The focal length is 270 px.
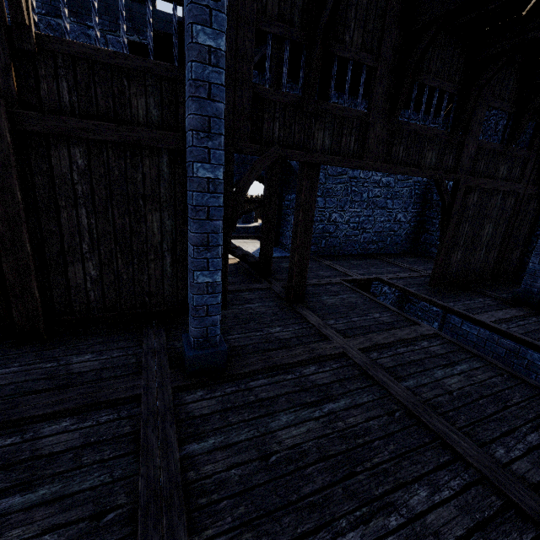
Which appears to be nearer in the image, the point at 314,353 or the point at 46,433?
the point at 46,433

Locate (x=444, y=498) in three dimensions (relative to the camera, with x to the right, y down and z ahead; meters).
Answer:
(1.53, 2.00, 2.37)

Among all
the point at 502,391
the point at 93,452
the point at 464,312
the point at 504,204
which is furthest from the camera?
the point at 504,204

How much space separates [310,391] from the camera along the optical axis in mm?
3514

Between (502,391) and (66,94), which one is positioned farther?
(502,391)

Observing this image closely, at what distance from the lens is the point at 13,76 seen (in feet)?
10.8

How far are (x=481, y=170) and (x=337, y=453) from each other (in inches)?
316

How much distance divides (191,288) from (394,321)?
4419 mm

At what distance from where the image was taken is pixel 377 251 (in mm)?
12305

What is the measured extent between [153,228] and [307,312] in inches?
133

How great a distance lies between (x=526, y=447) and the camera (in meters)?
2.93

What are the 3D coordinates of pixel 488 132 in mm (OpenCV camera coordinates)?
(8198, -5185, 10148)

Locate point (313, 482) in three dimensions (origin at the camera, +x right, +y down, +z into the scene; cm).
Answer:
(39, 189, 241)

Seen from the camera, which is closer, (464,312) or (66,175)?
(66,175)

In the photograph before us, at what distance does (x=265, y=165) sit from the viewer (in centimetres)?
478

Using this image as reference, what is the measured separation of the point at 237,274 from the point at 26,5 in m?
6.07

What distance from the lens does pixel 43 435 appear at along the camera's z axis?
2.64 metres

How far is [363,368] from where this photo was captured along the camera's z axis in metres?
4.02

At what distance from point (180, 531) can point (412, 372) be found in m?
3.50

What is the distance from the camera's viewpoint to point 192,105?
8.99 ft

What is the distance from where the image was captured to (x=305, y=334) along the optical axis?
16.1ft

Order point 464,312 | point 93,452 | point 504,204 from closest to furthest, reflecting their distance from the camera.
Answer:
point 93,452 < point 464,312 < point 504,204

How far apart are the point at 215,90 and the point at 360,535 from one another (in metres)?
4.12
